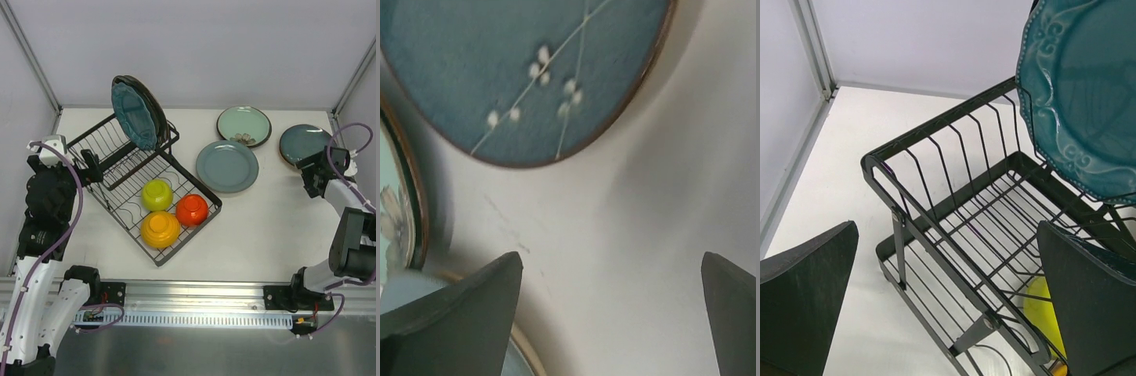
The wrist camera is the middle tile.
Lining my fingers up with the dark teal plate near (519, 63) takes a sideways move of 2 in to the left.
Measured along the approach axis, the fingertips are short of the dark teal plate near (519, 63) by 5 in.
